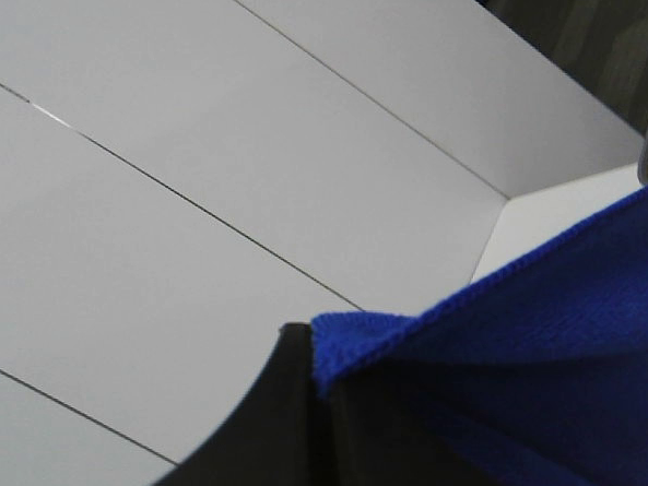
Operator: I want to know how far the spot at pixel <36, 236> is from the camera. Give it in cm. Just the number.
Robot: 88.4
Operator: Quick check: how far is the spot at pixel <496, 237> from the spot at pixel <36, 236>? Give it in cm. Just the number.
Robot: 89.9
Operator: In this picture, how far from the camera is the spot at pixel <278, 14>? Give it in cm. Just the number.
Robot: 103.5
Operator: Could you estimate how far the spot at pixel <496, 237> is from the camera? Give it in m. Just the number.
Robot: 1.184
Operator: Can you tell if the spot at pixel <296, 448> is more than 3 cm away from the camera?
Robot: Yep
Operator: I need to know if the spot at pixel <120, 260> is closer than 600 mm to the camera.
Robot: Nope
